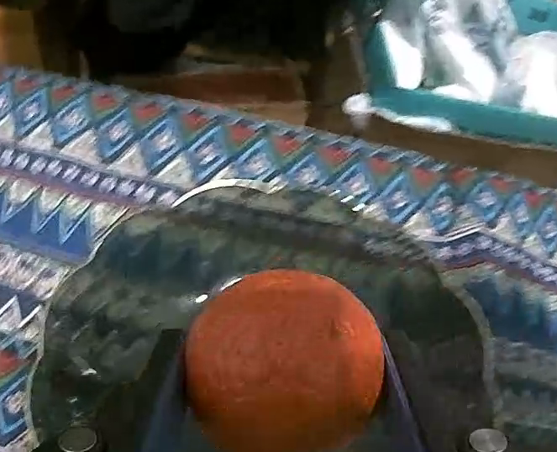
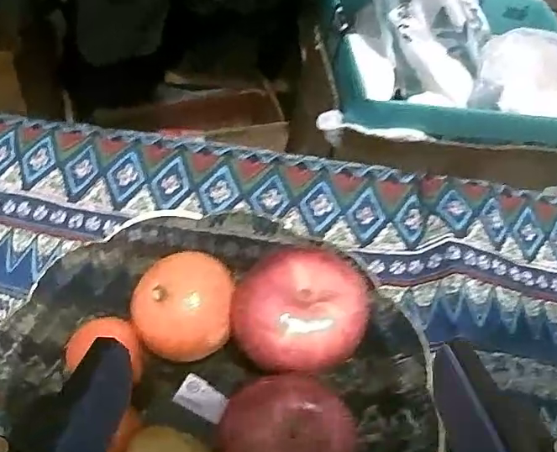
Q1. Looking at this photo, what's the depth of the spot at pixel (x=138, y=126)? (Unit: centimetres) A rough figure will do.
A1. About 76 cm

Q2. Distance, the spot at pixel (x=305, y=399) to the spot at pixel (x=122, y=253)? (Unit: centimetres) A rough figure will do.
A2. About 16 cm

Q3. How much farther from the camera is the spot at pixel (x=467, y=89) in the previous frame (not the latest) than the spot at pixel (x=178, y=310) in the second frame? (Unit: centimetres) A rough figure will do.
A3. 27 cm

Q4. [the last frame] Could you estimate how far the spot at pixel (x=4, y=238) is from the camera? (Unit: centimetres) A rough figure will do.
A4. About 34 cm

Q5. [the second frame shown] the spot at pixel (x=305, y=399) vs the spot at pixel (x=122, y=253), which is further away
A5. The spot at pixel (x=122, y=253)

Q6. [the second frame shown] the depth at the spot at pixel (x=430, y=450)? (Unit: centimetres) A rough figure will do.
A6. About 24 cm

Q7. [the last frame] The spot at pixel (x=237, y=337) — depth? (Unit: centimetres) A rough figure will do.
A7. About 27 cm

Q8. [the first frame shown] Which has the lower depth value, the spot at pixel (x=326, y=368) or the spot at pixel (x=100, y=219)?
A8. The spot at pixel (x=326, y=368)

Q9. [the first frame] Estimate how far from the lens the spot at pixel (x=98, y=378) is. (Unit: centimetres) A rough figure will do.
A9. About 28 cm

